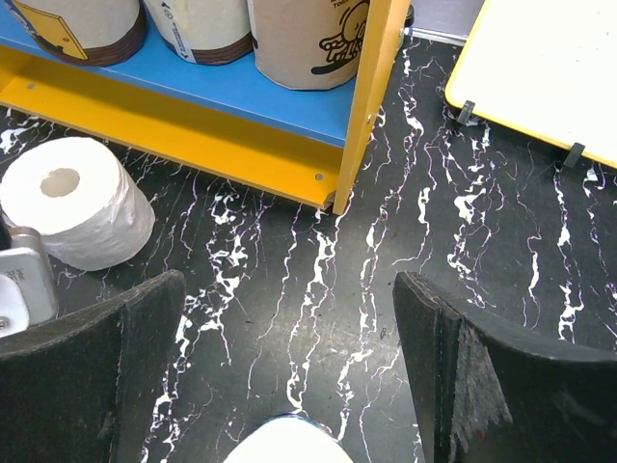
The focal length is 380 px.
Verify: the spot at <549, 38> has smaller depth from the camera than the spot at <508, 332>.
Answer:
no
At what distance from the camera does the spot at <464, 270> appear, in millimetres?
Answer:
Roughly 443 mm from the viewpoint.
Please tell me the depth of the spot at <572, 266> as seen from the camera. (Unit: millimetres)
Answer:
It's 448 mm away.
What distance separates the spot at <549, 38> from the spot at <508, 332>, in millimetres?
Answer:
It comes to 541 mm.
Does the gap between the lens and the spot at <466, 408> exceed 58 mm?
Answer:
yes
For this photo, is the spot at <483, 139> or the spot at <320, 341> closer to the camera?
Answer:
The spot at <320, 341> is closest.
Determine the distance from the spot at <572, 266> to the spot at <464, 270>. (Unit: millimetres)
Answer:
Roughly 132 mm.
